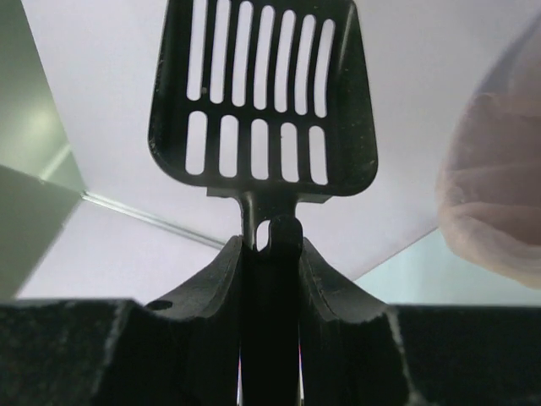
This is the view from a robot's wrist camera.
Question: Between the scoop at pixel (261, 101) and point (203, 173), how far is it?
Answer: ~6.4 cm.

Question: How far apart, point to point, are the pinkish bag liner at pixel (499, 169) and point (161, 299)?
Answer: ~34.1 cm.

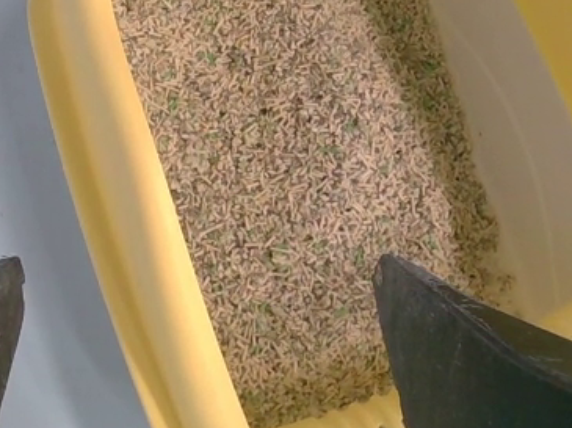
Question: Between the litter at pixel (303, 163) and point (405, 386), how far is it?
Answer: ~25.0 cm.

Question: How far apart, point to point, are point (356, 427) and point (472, 207)?
Answer: ~18.6 cm.

